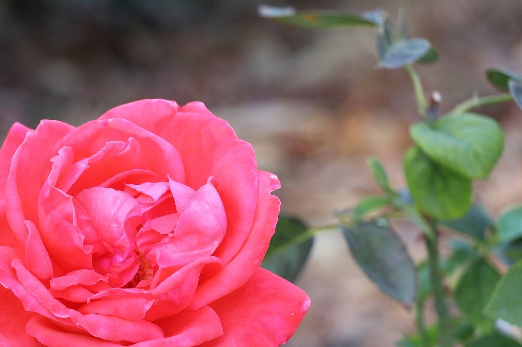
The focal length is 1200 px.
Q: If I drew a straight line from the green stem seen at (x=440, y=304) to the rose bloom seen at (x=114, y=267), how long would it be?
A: 11.3 centimeters or so.
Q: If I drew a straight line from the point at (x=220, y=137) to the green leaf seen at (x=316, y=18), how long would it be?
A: 7.6 centimeters or so.
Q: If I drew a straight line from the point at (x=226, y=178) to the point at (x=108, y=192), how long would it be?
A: 3.0 centimeters or so.
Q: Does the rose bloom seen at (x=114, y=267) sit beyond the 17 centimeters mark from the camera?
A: yes
